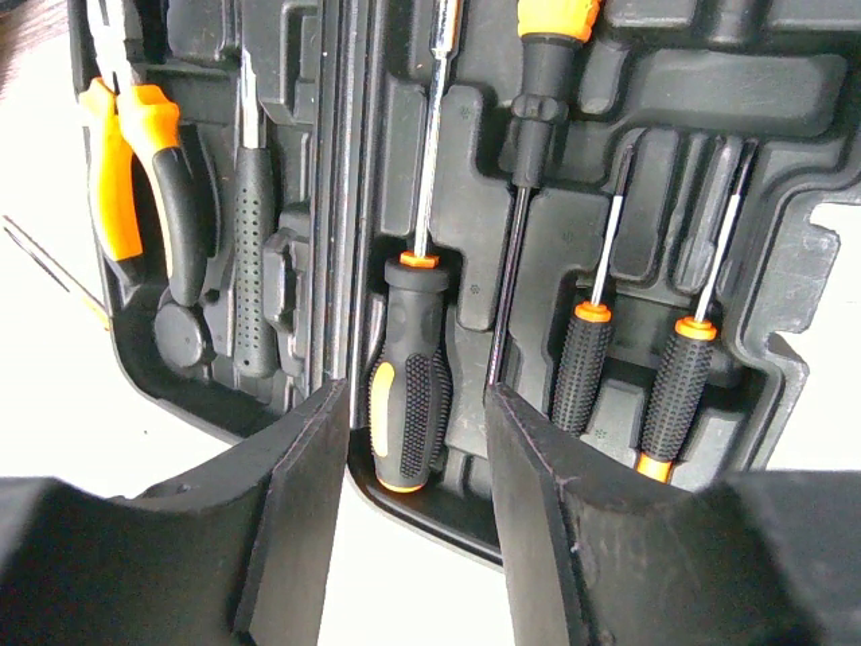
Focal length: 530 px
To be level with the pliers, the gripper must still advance 129 millimetres.
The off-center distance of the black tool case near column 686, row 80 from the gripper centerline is 78 millimetres to the right.
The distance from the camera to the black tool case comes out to 152 millimetres.
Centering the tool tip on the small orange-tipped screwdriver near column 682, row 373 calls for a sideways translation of 79 millimetres to the right.
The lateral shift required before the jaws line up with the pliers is 122 millimetres to the left.
